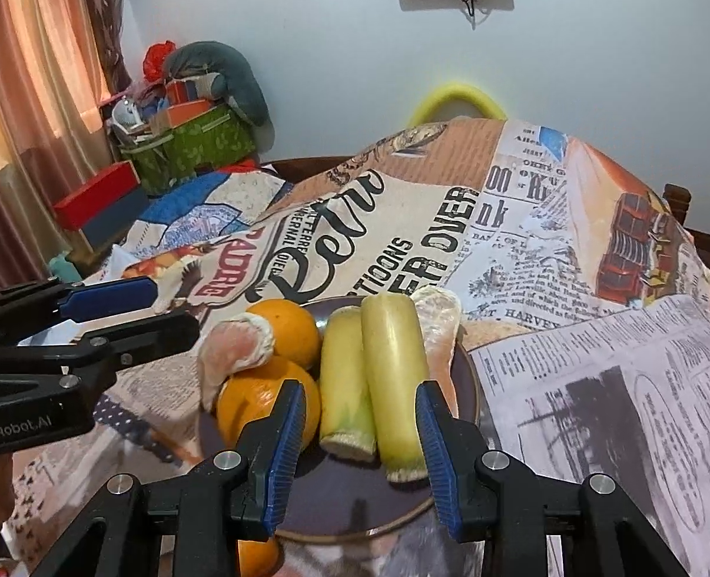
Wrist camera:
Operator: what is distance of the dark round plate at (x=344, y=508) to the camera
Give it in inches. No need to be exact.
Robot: Looks like 7 in.
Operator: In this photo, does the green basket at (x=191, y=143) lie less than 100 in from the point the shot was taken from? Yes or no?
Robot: yes
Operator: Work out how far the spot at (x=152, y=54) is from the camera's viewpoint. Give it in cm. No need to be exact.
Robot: 145 cm or so.
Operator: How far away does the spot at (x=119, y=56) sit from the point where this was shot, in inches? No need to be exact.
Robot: Roughly 55 in.
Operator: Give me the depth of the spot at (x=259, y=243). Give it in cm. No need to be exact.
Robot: 41 cm from the camera.
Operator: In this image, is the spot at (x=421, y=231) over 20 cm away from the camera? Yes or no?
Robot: yes
